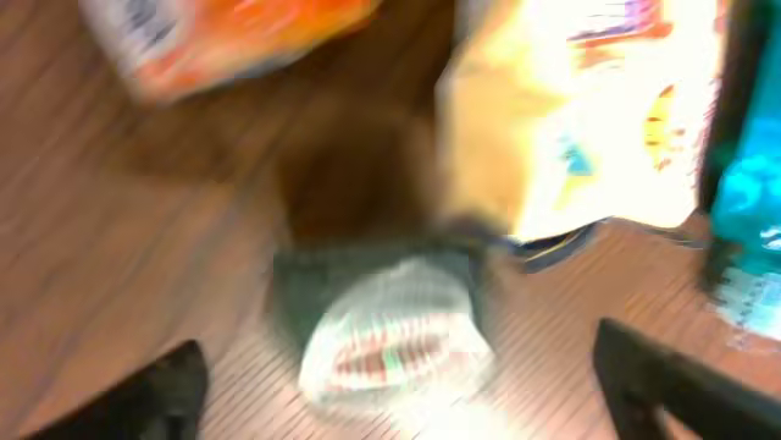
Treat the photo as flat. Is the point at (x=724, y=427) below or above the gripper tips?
Below
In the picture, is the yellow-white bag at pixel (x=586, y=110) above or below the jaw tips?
Above
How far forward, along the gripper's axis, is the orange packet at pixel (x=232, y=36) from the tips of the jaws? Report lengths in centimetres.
5 centimetres
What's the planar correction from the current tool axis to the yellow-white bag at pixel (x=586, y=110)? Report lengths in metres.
Right by 0.06 metres, up by 0.05 metres
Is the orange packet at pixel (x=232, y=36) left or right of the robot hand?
Left
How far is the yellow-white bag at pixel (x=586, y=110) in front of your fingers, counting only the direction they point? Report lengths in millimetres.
50 millimetres
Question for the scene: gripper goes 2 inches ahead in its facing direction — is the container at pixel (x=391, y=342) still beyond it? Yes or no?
No
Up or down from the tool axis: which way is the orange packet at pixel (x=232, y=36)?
Up
